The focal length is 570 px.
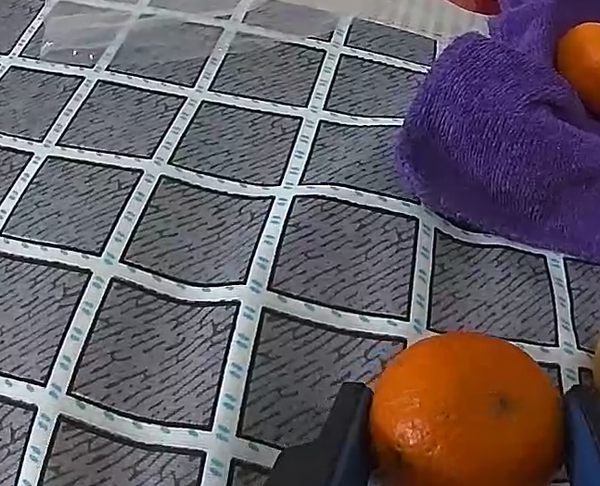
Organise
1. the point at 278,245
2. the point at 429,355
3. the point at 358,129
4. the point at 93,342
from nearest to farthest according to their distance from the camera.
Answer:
1. the point at 429,355
2. the point at 93,342
3. the point at 278,245
4. the point at 358,129

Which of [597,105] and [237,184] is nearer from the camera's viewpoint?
[237,184]

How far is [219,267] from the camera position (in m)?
0.151

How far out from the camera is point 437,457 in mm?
93

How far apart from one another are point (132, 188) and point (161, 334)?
0.051m

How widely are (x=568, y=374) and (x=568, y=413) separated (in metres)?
0.041

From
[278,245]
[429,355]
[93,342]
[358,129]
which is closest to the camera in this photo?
[429,355]

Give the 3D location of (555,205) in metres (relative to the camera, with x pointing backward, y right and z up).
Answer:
(-0.154, 0.074, 0.011)

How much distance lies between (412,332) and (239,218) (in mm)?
59

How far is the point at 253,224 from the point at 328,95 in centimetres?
6.5

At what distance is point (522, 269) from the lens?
0.514ft

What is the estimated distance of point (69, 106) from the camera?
19.0 cm

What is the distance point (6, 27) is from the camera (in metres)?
0.211

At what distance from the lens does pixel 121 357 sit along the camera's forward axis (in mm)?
132

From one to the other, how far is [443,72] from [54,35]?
0.513 feet

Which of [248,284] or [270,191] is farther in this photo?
[270,191]

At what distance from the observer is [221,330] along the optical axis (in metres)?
0.139

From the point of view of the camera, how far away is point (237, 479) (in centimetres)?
11.4

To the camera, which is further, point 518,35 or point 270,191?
point 518,35

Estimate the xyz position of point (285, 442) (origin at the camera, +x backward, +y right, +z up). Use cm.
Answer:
(-12.0, -0.5, -4.3)

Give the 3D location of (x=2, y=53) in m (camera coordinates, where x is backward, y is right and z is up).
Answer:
(-0.204, -0.128, 0.075)

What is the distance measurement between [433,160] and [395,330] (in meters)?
0.054

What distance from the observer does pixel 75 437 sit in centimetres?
11.8
